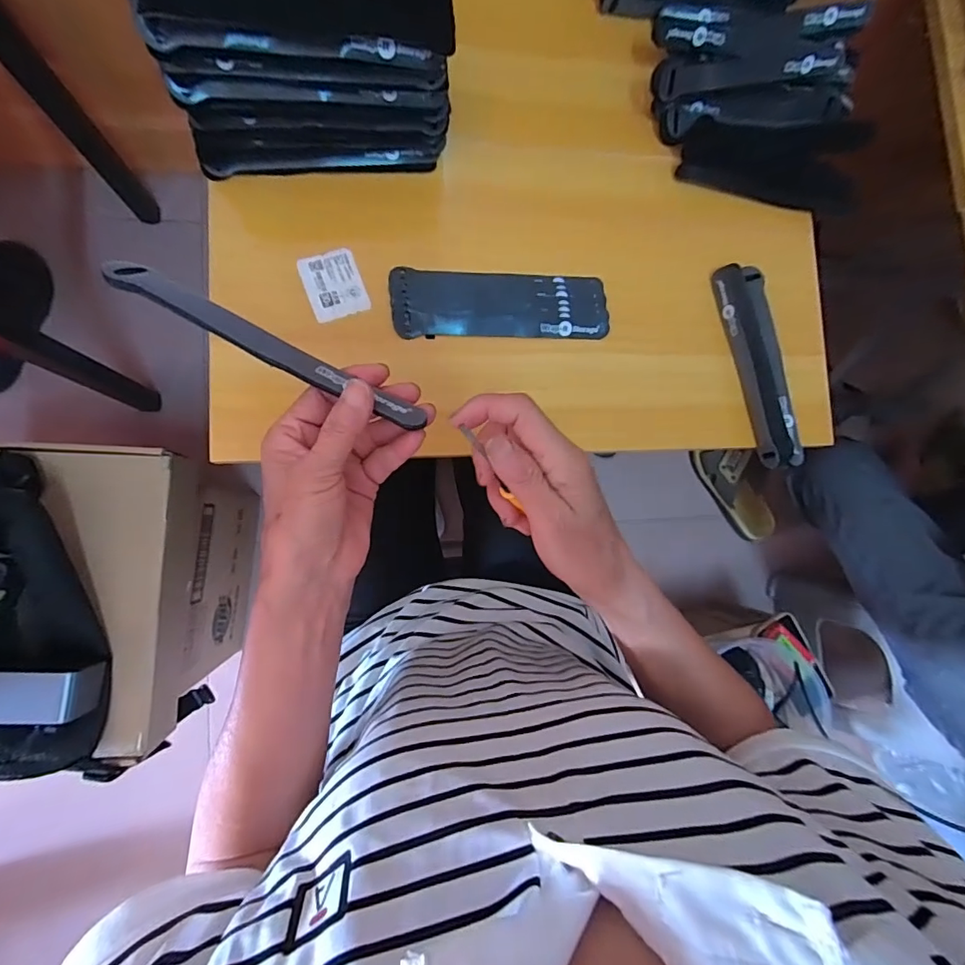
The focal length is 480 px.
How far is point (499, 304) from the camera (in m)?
0.435
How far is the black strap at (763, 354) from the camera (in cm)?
46.9
